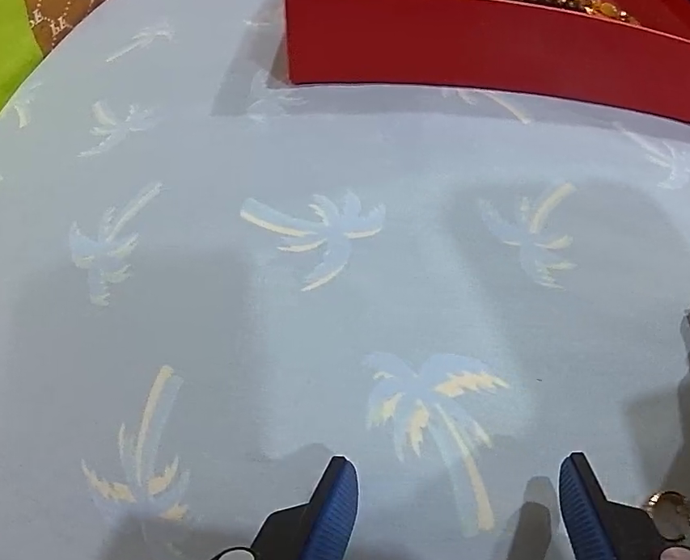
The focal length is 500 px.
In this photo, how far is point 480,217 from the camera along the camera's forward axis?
176 millimetres

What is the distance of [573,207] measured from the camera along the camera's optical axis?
179mm

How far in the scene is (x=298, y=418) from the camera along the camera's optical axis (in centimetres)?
13.5

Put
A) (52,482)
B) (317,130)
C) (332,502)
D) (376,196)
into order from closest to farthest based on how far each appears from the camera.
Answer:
(332,502) < (52,482) < (376,196) < (317,130)

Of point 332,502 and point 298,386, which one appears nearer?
point 332,502

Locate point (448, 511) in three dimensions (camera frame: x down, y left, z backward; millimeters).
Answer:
(60, -25, -118)

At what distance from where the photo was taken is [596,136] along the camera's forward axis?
206mm

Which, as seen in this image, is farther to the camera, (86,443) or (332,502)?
(86,443)

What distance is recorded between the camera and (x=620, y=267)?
162 millimetres

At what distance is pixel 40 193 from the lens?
19.3cm

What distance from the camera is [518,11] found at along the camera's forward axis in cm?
18.4

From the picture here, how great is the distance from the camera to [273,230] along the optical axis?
17.4cm

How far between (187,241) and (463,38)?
0.470 feet

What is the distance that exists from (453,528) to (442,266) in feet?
0.276

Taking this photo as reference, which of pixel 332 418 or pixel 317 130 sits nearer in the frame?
pixel 332 418

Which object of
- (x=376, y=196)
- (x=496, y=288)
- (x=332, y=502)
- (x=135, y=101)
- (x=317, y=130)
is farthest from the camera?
(x=135, y=101)

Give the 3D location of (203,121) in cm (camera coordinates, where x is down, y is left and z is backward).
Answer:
(-7.2, 6.6, -21.3)

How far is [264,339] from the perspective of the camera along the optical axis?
0.149m

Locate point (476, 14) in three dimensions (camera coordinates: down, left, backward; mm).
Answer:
(-116, -50, -188)

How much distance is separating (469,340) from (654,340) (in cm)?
6.6

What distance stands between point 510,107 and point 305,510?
0.196 meters

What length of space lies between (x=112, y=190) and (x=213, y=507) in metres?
0.134

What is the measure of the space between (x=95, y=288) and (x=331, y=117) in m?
0.119
